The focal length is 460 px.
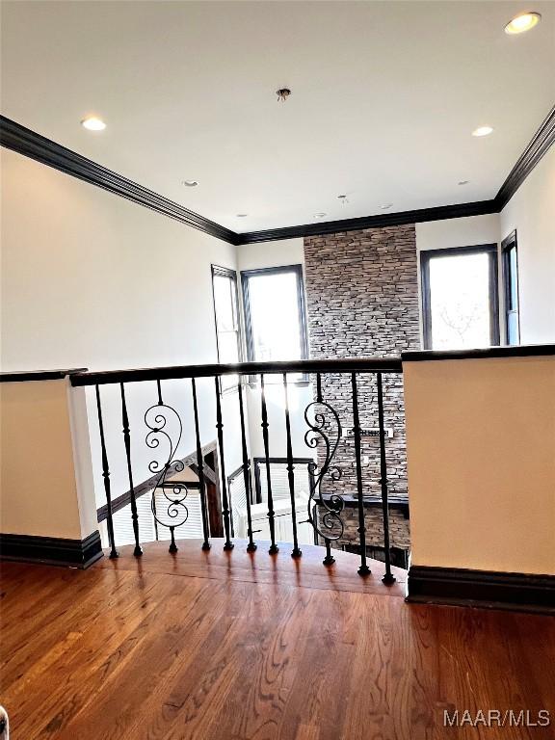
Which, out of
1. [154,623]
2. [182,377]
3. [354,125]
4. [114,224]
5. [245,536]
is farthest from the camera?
[245,536]

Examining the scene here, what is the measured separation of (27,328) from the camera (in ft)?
10.3

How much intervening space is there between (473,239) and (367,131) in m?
3.12

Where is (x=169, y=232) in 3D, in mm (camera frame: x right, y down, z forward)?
(-1174, -1487, 4988)

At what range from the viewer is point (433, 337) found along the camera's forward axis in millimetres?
6312

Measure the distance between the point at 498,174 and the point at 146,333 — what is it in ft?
12.8

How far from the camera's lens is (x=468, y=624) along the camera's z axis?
151cm

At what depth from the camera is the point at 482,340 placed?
6.11 meters

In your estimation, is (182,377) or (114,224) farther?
(114,224)

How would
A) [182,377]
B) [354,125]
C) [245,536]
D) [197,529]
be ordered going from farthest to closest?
[245,536]
[197,529]
[354,125]
[182,377]

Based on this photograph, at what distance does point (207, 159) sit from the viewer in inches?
149

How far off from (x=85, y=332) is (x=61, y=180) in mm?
1154

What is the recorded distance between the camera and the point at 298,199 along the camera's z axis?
515 cm

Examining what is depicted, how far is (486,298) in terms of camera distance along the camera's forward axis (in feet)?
19.9

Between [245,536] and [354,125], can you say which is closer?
[354,125]

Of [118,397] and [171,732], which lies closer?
[171,732]

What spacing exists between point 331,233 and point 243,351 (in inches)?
85.3

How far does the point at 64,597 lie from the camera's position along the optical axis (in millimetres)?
1858

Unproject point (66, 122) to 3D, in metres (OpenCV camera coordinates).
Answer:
(-1.38, -1.62, 3.02)

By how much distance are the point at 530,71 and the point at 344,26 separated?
1312 millimetres

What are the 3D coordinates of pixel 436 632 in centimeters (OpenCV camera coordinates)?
(51, 85, 149)

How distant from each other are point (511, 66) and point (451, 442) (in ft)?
7.99

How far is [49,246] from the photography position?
3.37 m
